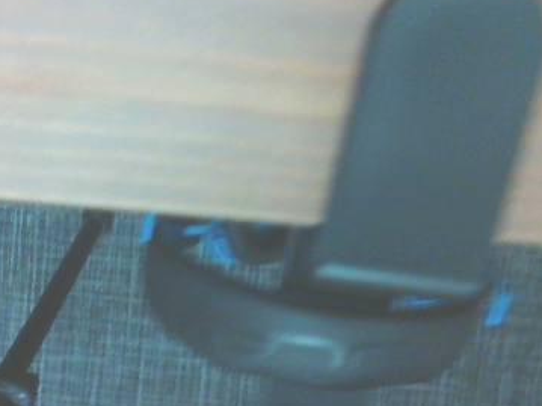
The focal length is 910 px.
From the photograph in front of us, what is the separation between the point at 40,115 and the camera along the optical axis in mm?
204

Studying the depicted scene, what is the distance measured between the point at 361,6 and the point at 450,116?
30 millimetres

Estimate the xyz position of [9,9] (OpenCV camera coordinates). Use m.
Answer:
(-0.057, -0.043, 0.198)

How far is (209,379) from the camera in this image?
0.984 metres

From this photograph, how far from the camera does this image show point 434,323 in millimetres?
208

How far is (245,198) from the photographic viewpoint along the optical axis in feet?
0.686

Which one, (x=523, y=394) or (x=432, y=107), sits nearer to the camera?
(x=432, y=107)

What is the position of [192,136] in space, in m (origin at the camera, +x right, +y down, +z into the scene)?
(-0.018, -0.015, 0.205)

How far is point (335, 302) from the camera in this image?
8.34 inches

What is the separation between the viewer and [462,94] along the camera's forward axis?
0.635ft

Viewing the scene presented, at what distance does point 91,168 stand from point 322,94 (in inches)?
2.15

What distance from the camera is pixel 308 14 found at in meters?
0.199

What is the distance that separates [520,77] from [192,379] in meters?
0.831

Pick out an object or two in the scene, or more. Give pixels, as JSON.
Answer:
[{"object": "headphone", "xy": [323, 332]}]

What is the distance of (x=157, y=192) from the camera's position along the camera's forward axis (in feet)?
0.684

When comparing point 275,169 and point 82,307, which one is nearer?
point 275,169
